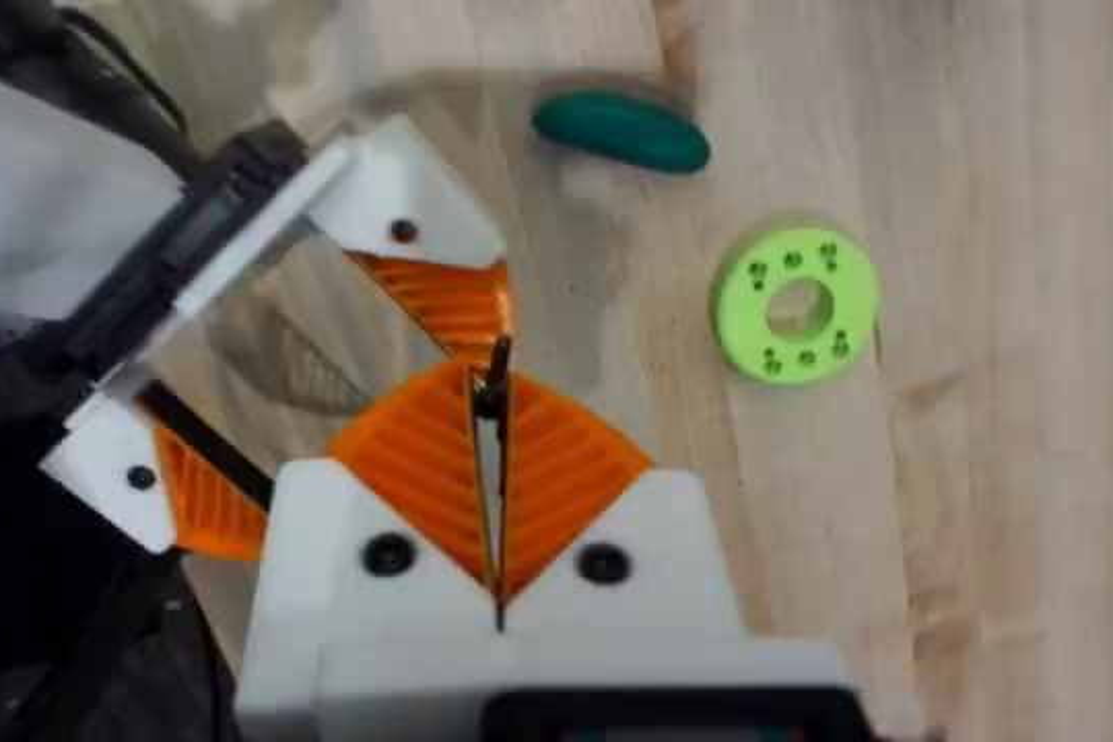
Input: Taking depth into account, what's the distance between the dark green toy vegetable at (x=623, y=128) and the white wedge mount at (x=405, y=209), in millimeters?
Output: That's roughly 178mm.
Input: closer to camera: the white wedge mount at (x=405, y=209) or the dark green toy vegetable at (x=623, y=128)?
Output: The white wedge mount is the nearer one.
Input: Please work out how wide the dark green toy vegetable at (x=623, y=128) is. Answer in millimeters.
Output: Looks like 31mm.
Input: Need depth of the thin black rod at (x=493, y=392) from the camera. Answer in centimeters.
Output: The camera is 18.2cm from the thin black rod at (x=493, y=392).
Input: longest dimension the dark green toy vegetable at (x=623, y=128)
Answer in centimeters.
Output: It's 9.1cm long.
